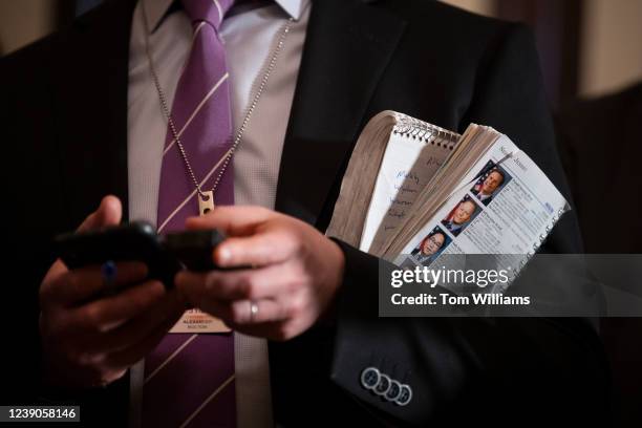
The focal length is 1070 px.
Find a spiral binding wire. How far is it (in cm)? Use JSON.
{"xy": [425, 131], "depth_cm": 92.8}
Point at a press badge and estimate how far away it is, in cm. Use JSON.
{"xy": [198, 323], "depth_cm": 94.1}
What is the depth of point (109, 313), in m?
0.770
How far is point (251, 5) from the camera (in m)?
1.108
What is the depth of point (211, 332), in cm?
93.9
